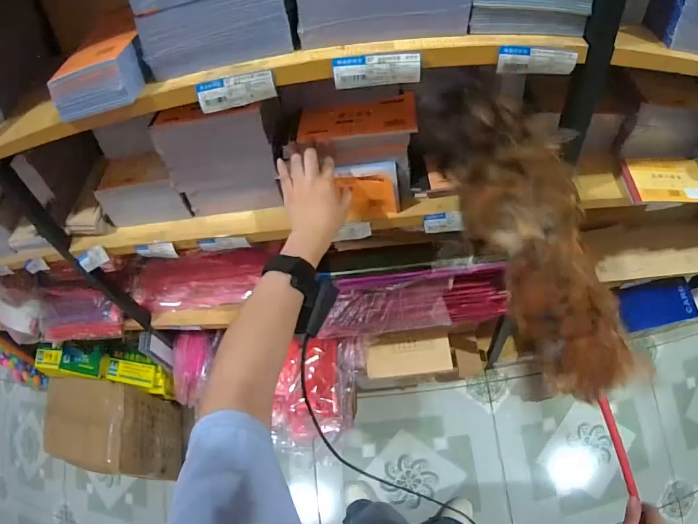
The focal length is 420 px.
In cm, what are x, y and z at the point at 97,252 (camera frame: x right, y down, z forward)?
(-48.5, -0.9, 68.5)

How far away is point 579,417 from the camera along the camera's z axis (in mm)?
1201

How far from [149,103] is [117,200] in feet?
0.958

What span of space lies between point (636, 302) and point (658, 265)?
5.32 inches

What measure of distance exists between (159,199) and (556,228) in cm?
59.8

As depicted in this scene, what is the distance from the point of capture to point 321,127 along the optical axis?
21.51 inches

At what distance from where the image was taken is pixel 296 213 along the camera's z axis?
1.580 feet

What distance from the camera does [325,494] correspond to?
1.221 metres

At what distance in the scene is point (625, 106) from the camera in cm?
52.5

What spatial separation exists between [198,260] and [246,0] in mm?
620

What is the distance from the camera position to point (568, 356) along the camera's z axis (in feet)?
1.137

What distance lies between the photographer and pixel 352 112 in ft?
1.814

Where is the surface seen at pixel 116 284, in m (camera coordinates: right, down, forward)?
(-0.581, 0.062, 0.910)

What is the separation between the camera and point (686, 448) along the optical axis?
3.343ft

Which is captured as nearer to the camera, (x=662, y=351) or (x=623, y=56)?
(x=623, y=56)

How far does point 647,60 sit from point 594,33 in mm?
80

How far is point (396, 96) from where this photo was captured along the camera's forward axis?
0.558m

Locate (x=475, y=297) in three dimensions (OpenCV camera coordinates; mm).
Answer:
(267, 77, 853)

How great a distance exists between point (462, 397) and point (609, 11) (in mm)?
1259
